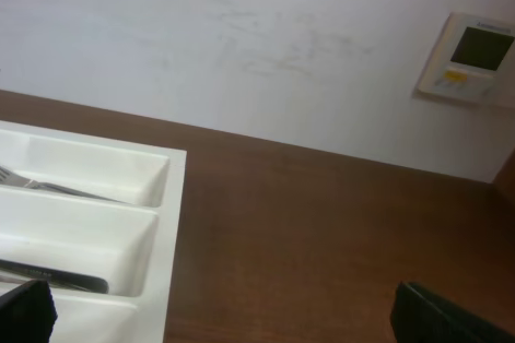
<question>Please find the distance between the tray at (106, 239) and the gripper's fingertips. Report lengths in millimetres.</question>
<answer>The gap is 250 millimetres.</answer>
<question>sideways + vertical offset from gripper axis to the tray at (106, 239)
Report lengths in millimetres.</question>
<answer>The gripper should go 103 millimetres left and 122 millimetres down.</answer>
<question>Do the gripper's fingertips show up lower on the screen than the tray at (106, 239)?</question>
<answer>Yes.</answer>
